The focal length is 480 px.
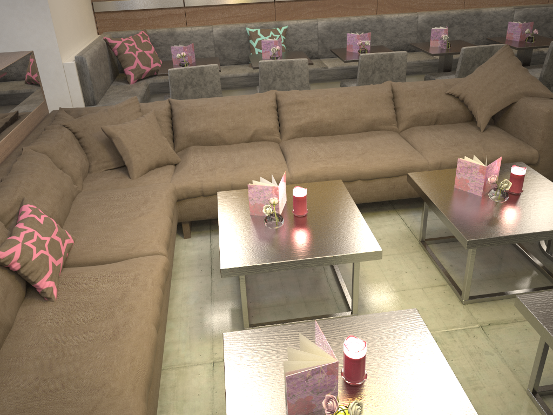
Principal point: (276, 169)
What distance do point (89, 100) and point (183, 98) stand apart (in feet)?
2.54

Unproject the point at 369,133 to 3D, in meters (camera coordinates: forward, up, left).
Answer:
(3.14, 0.24, -0.61)

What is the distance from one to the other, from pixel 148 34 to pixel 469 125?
3090 millimetres

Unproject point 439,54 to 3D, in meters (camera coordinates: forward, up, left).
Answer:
(4.06, 0.98, -1.39)

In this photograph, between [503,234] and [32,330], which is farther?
[503,234]

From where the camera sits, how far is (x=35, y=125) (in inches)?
117

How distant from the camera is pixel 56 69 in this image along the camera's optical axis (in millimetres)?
3601

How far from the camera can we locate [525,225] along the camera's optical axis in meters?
2.05

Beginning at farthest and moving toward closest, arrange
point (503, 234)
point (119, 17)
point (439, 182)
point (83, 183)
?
point (119, 17) → point (83, 183) → point (439, 182) → point (503, 234)

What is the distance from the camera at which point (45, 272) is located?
1765mm

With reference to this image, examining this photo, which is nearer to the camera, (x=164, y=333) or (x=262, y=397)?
(x=262, y=397)

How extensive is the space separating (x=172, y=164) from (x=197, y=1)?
2.46 m

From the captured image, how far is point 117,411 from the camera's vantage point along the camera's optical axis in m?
1.34

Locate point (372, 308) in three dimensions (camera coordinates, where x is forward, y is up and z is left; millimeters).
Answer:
(2221, -643, -448)

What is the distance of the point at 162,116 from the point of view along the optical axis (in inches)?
119

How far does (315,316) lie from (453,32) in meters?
3.95

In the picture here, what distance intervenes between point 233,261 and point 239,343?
0.44 m

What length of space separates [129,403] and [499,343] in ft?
4.90

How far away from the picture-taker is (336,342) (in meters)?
1.50

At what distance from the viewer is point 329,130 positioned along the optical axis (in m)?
3.10

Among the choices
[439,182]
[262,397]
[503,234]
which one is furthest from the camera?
[439,182]

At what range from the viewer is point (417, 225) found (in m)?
2.84

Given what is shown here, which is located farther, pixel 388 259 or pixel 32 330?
pixel 388 259
